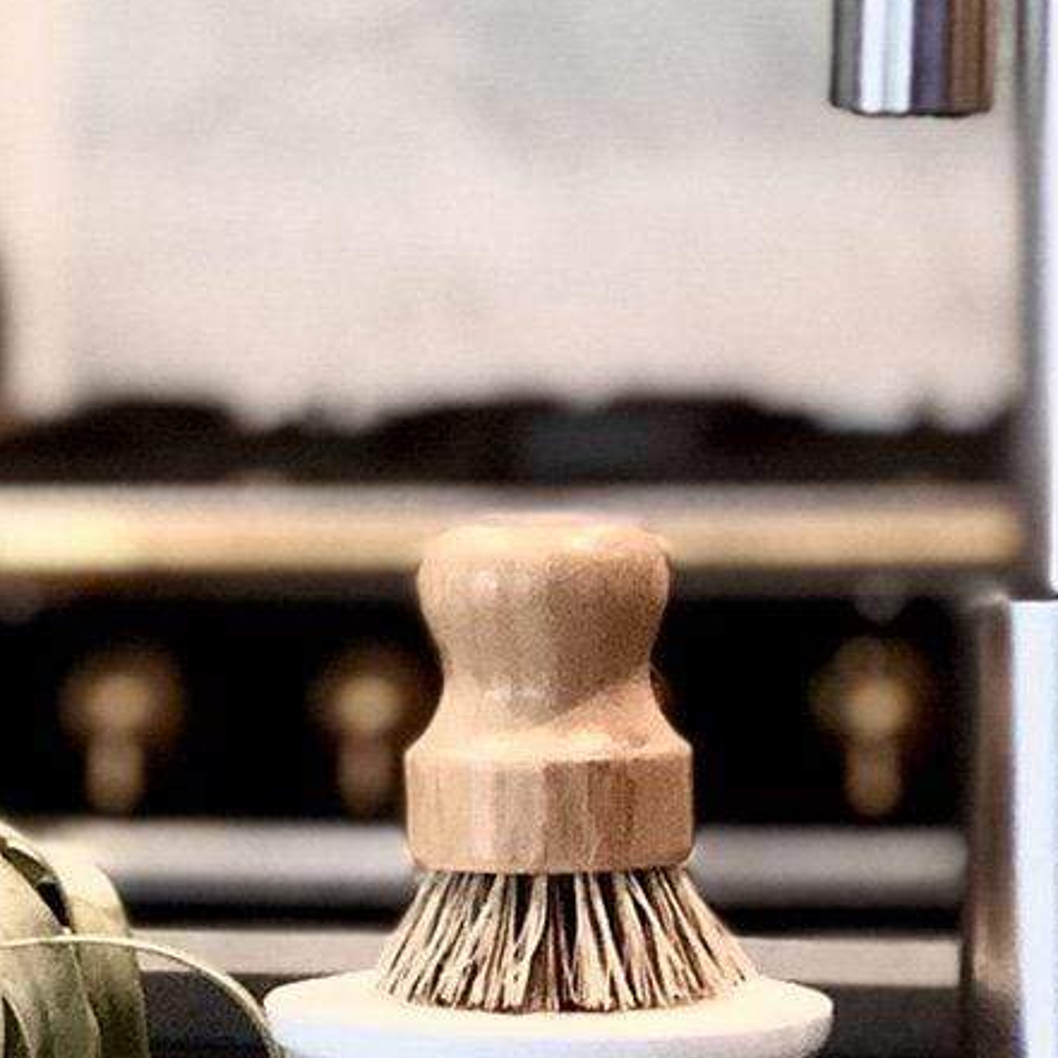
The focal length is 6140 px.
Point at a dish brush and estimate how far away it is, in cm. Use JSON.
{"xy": [552, 783], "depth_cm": 106.3}
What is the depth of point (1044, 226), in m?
1.08
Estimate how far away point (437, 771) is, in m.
1.07
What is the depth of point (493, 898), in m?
1.07
